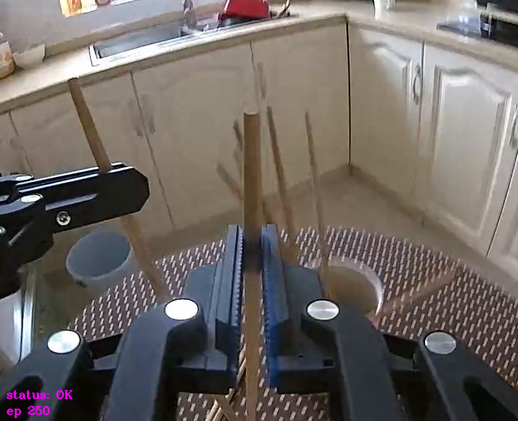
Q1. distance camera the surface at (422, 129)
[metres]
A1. about 1.35 metres

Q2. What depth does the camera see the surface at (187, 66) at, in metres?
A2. about 1.26 metres

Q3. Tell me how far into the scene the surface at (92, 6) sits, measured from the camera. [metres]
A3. about 1.47 metres

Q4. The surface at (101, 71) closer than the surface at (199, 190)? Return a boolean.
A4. true

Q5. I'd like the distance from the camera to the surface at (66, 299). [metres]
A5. about 1.24 metres

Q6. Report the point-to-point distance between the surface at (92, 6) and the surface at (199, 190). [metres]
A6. about 1.01 metres

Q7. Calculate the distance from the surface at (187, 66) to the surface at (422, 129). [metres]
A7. about 0.91 metres

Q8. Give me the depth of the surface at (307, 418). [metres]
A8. about 0.32 metres

